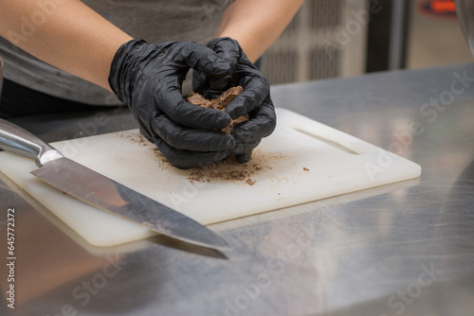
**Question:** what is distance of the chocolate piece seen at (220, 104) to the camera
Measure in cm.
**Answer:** 103.6 cm.

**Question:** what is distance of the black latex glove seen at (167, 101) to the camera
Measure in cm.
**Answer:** 98.1 cm.

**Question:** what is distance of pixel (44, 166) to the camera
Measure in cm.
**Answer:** 97.8 cm.

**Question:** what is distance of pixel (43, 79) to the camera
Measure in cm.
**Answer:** 126.2 cm.

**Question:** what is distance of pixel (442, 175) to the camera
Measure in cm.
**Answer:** 103.8 cm.

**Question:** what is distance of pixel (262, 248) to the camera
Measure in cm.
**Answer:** 86.5 cm.

